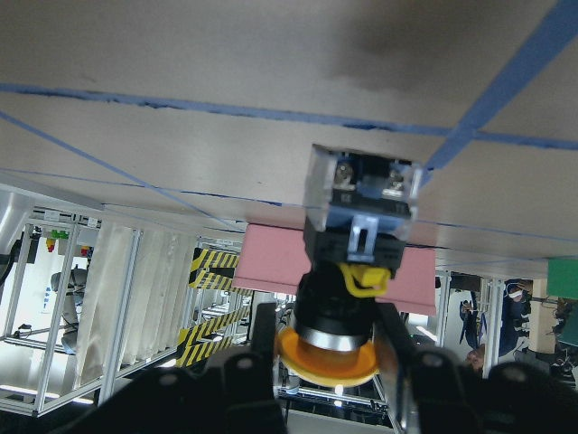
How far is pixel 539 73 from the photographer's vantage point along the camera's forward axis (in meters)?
0.117

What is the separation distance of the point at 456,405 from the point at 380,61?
0.301 feet

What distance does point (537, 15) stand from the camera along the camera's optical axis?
0.308 ft

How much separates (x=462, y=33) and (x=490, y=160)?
0.109m

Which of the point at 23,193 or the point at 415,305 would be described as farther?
the point at 415,305

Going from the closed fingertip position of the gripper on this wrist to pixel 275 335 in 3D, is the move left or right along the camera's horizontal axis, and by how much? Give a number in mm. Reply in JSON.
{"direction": "left", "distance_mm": 18}

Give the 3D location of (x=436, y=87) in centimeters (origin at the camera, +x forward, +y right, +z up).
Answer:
(13.4, 4.4, 4.1)

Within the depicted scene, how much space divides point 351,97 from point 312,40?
0.122ft

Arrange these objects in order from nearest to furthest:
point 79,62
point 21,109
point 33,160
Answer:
point 79,62 → point 21,109 → point 33,160

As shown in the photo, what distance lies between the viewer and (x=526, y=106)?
0.450 feet

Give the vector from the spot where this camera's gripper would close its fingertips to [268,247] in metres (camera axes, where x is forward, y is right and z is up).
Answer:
(0.502, -0.055, -0.011)

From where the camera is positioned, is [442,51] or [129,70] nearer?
[442,51]

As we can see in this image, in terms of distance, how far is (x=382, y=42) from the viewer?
0.372 ft

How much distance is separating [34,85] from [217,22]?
4.46 inches

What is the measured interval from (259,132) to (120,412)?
0.140 metres

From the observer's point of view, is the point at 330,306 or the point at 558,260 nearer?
the point at 330,306

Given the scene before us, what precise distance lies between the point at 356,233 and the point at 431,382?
47 millimetres

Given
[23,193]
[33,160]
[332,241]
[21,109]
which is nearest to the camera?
[332,241]

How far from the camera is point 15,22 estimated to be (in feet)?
0.424

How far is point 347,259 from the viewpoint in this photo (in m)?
0.129

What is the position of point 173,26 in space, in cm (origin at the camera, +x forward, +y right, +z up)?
(11.9, -3.5, 5.3)

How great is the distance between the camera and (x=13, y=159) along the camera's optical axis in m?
0.371

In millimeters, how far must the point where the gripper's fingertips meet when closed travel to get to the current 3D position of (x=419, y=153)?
93

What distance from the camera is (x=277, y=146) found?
0.223m

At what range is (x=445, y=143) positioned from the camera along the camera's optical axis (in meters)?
0.182

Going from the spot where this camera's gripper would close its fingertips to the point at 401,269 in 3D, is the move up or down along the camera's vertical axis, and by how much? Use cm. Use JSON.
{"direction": "down", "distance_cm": 4.5}

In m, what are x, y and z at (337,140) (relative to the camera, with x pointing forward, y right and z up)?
(0.199, 0.019, 0.035)
